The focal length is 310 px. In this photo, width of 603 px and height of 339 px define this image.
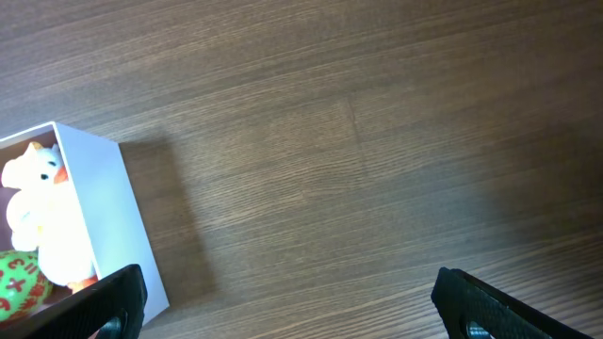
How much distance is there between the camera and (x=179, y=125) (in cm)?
34.7

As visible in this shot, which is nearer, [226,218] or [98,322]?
[98,322]

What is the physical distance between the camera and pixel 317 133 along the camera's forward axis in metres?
0.344

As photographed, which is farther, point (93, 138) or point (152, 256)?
point (152, 256)

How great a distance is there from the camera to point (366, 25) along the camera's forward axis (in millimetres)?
360

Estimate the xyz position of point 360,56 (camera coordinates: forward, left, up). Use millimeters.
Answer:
(355, -72, 130)

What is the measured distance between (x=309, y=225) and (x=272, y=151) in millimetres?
91

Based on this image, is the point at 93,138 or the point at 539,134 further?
the point at 539,134

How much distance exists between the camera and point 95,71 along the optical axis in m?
0.357

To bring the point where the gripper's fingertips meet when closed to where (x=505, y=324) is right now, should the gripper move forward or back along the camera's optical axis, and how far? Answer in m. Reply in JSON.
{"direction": "back", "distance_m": 0.028}

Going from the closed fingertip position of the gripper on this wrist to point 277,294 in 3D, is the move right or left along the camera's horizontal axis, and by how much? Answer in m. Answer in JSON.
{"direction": "left", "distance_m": 0.022}

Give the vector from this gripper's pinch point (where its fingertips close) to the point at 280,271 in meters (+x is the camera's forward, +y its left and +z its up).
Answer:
(0.230, 0.019, -0.075)

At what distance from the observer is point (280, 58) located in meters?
0.356

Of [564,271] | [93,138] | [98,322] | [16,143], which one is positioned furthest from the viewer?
[564,271]

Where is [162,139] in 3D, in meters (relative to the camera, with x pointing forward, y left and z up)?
(0.345, 0.154, 0.033)

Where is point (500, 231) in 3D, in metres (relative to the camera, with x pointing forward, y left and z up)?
(0.328, -0.219, -0.068)

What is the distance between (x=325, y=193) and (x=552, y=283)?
0.845 feet

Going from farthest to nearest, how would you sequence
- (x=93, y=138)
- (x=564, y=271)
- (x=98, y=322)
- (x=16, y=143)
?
(x=564, y=271) > (x=93, y=138) > (x=16, y=143) > (x=98, y=322)

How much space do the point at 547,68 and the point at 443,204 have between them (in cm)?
20.5

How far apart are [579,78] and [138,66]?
51.2 cm

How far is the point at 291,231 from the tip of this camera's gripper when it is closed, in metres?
0.238

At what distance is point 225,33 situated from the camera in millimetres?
361

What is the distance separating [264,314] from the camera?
0.320m

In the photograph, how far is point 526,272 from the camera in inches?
12.66

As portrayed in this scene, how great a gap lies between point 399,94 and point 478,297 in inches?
11.99

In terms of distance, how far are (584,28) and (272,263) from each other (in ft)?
1.479

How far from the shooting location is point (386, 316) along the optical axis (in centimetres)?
31.8
